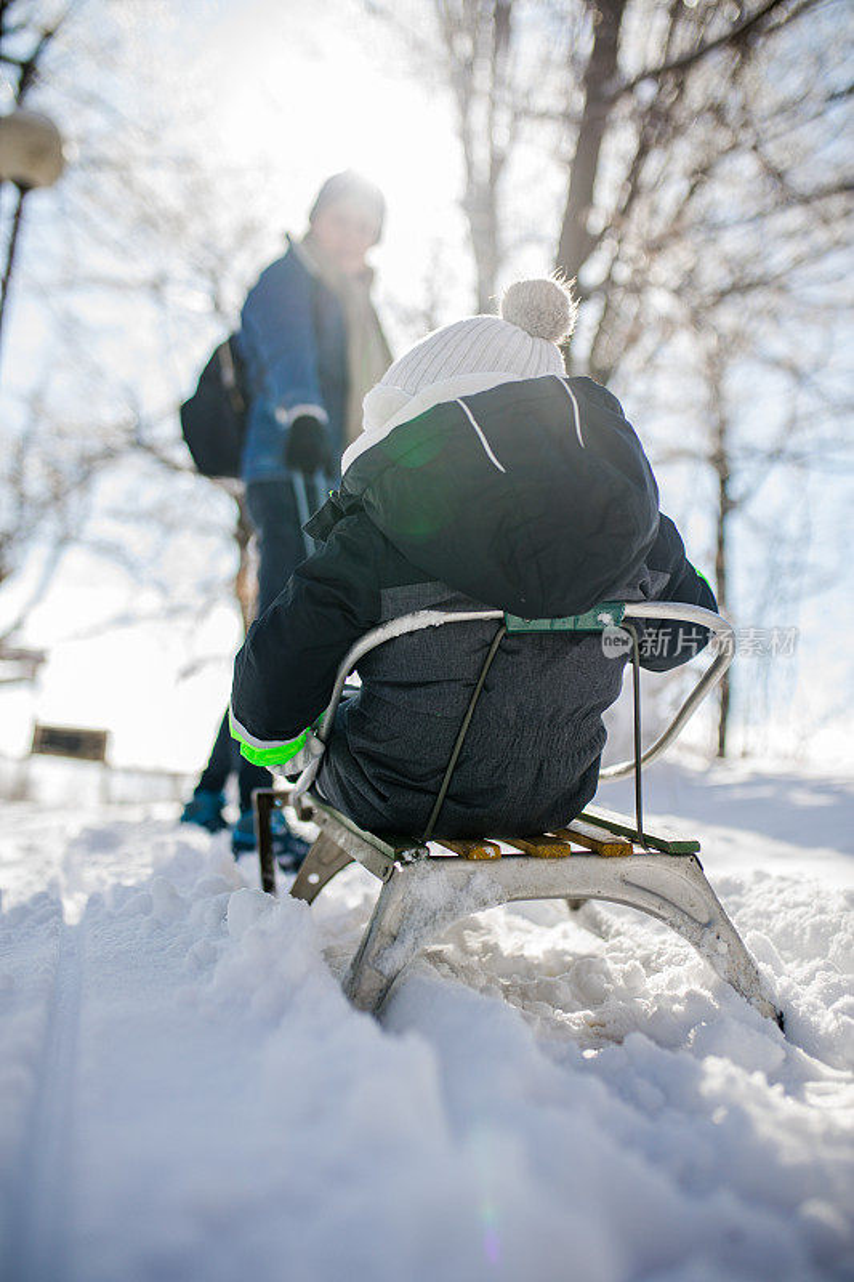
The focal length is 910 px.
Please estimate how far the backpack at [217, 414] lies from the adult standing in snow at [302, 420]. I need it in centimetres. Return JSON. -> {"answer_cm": 34}
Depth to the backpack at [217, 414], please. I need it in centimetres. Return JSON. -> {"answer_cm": 223}
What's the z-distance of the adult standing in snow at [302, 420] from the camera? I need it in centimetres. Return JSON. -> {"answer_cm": 200}
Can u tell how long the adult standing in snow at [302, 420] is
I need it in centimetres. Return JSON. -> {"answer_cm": 161}
